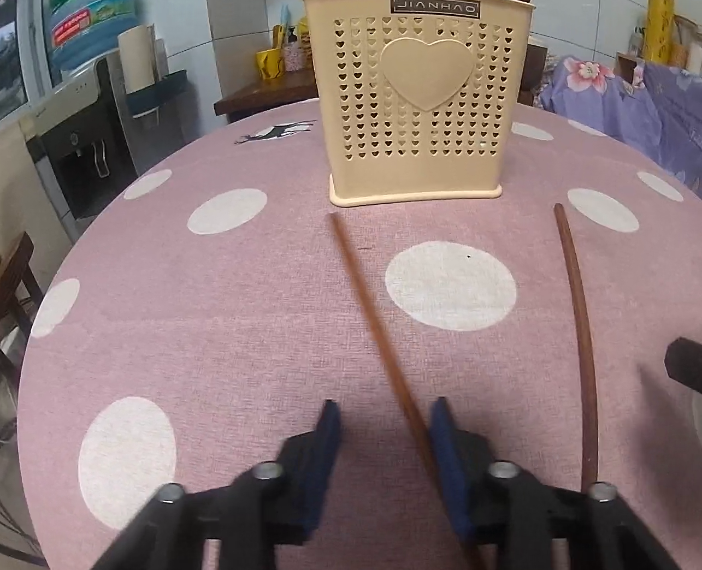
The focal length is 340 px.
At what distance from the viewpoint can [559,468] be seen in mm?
97

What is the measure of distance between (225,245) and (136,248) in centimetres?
10.0

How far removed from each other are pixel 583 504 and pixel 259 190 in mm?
301

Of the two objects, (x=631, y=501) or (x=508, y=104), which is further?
(x=508, y=104)

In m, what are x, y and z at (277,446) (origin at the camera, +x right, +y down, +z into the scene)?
(-0.031, 0.064, 0.121)

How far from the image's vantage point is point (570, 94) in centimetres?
57.9

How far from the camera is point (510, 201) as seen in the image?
235 mm

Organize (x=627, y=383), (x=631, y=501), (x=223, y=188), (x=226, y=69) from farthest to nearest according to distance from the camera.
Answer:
1. (x=226, y=69)
2. (x=223, y=188)
3. (x=627, y=383)
4. (x=631, y=501)

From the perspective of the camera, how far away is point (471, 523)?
0.054m

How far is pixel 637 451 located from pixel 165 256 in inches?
12.37

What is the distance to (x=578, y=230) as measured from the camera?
205 millimetres

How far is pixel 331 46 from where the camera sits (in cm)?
16.1

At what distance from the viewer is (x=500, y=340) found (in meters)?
0.146

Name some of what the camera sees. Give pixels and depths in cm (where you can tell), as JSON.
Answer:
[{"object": "wooden side table", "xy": [271, 93], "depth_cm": 72.9}, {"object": "cream utensil holder", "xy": [413, 104], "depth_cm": 19.0}, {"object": "pink dotted tablecloth", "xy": [254, 339], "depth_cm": 16.2}, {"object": "water dispenser", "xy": [80, 148]}]

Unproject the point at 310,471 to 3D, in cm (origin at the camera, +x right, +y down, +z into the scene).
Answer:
(-1.2, 4.7, 7.6)

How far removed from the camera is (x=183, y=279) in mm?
205

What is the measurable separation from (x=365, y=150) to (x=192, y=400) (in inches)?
7.20

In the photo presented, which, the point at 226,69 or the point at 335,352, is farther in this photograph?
the point at 226,69
